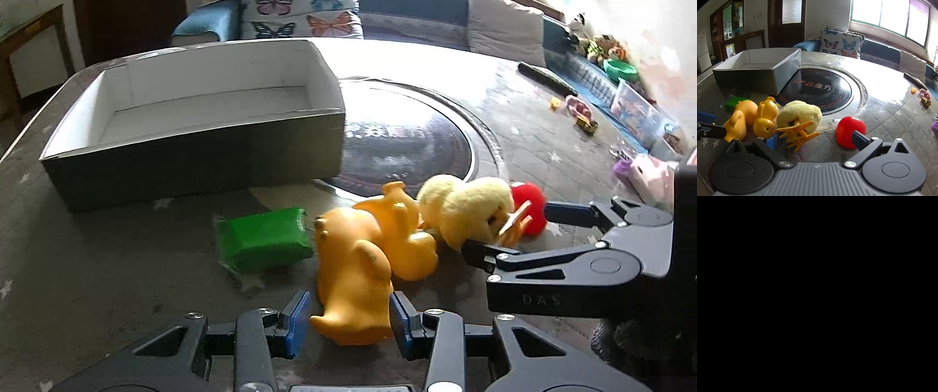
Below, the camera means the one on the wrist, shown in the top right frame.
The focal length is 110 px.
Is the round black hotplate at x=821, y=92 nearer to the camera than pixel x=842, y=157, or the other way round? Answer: pixel x=842, y=157
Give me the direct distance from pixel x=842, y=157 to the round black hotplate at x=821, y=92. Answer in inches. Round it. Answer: 7 in
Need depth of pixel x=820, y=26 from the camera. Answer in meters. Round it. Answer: 1.64 m
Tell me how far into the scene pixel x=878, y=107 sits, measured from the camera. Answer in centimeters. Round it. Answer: 25 cm
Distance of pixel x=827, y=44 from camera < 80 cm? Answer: no
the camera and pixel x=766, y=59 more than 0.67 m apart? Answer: no
